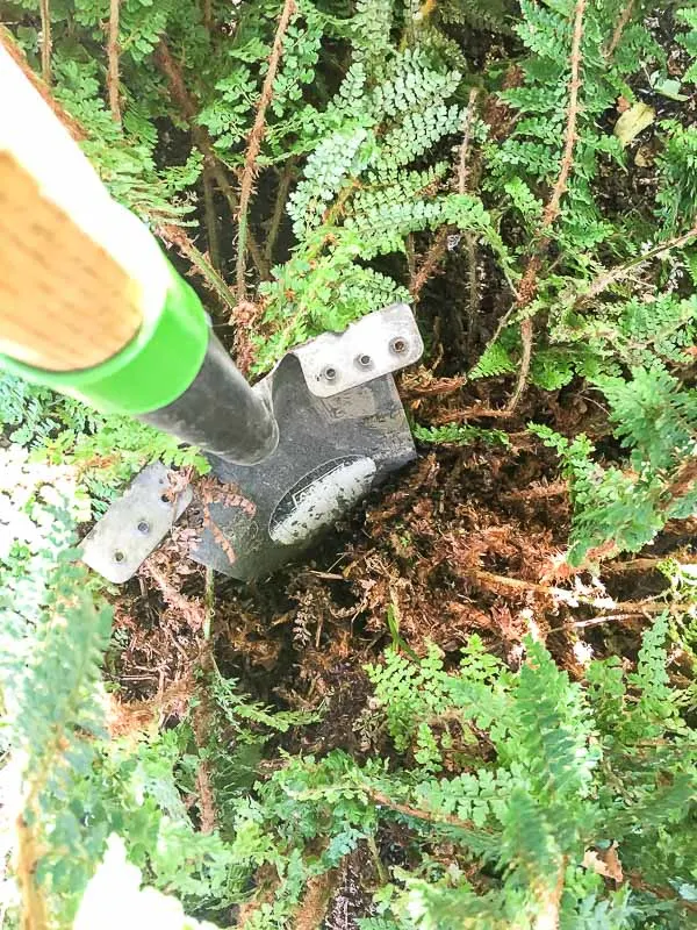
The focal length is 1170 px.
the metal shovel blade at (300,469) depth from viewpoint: 62.4 centimeters
